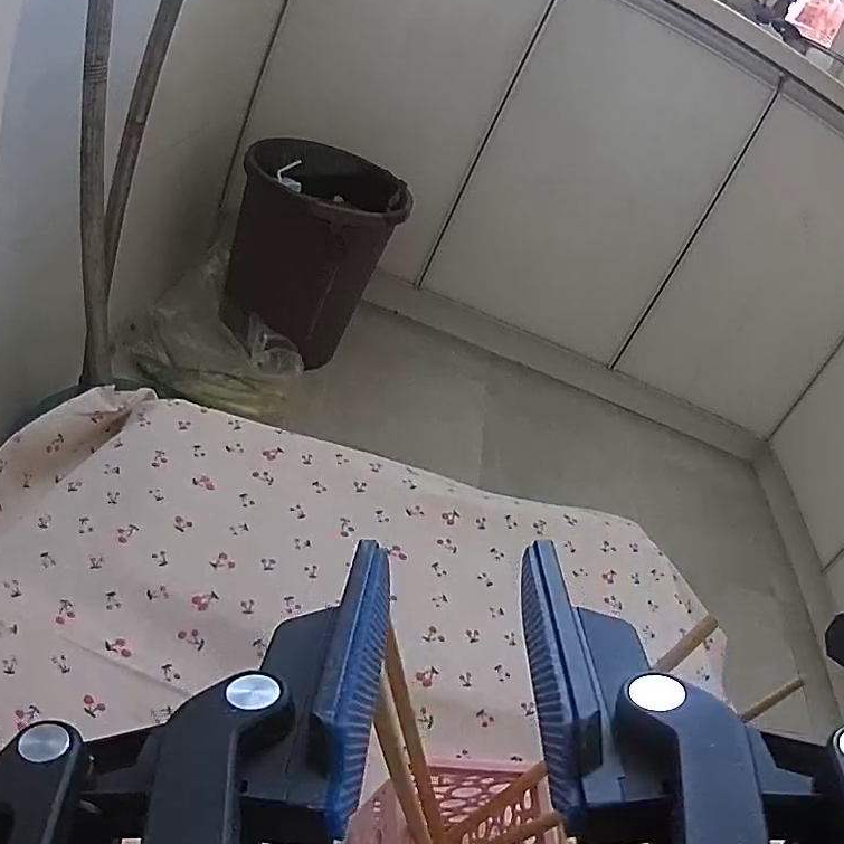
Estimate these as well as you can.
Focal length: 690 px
Operator: In a left-right mirrored copy of this photo, which side shows the cherry-print cloth at 192,559, left or right?
Robot: right
Operator: Scanning this image left to right, as in English, would you reach the cherry-print cloth at 192,559 before or after the centre?
Robot: before
